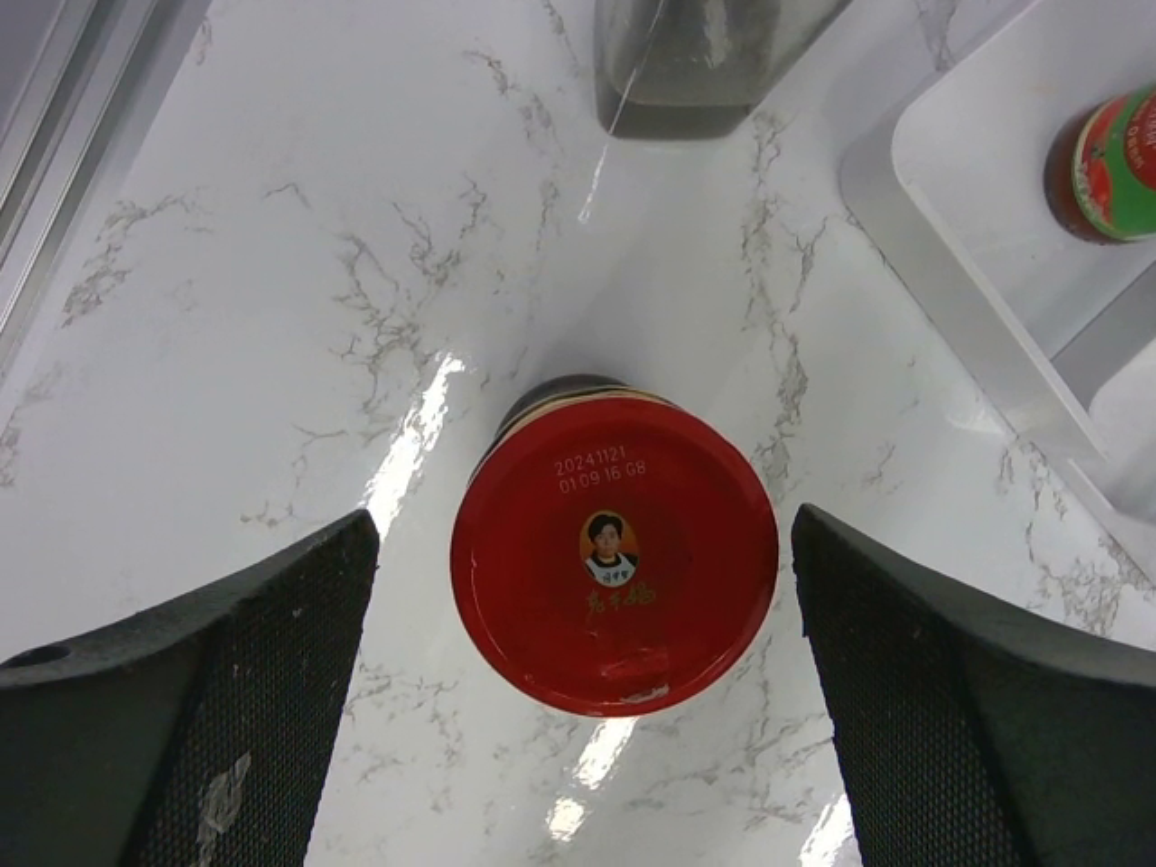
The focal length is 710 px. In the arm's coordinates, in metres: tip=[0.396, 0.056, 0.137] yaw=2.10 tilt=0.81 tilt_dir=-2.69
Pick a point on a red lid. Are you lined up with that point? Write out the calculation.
Red lid: at (616, 551)
Spot straight below the gripper: (580, 524)
Offset right in the image ≈ 0.006 m
Offset up in the image ≈ -0.004 m
Image right, in the arm's axes = (cos(yaw), sin(yaw)) = (cos(2.10), sin(2.10)) = (-0.505, 0.863)
Image up, in the arm's axes = (-sin(yaw), cos(yaw)) = (-0.863, -0.505)
Move = offset right × image right + offset up × image up = 0.006 × (-0.505, 0.863) + (-0.004) × (-0.863, -0.505) = (0.000, 0.007) m
New position = tip + move = (0.396, 0.056) + (0.000, 0.007) = (0.396, 0.063) m
Distance to move = √(0.000² + 0.007²) = 0.007 m
Lined up (within 0.02 m)? 0.007 < 0.02, so yes
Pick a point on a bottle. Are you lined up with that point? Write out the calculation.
Bottle: at (1102, 158)
Spot straight below the gripper: (580, 524)
Offset right in the image ≈ 0.186 m
Offset up in the image ≈ 0.107 m
Image right, in the arm's axes = (cos(yaw), sin(yaw)) = (cos(2.10), sin(2.10)) = (-0.505, 0.863)
Image up, in the arm's axes = (-sin(yaw), cos(yaw)) = (-0.863, -0.505)
Move = offset right × image right + offset up × image up = 0.186 × (-0.505, 0.863) + 0.107 × (-0.863, -0.505) = (-0.186, 0.106) m
New position = tip + move = (0.396, 0.056) + (-0.186, 0.106) = (0.210, 0.162) m
Distance to move = √((-0.186)² + 0.106²) = 0.214 m
Lined up (within 0.02 m)? 0.214 ≥ 0.02, so no
